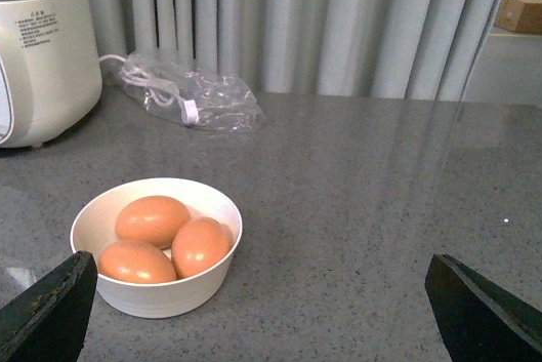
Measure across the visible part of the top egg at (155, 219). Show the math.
Actual size ≈ 4.9 cm
Edges: (121, 212), (182, 226)
Size in pixels = √((182 - 121)² + (226 - 212)²) = 63 px
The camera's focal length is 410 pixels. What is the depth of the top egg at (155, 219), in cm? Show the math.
Distance from the camera = focal length · actual size / size in pixels = 410 · 4.9 / 63 = 31.9 cm
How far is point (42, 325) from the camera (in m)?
0.08
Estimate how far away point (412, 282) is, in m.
0.31
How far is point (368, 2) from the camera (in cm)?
60.0
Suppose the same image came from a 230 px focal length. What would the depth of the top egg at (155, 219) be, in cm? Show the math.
Distance from the camera = focal length · actual size / size in pixels = 230 · 4.9 / 63 = 17.9 cm
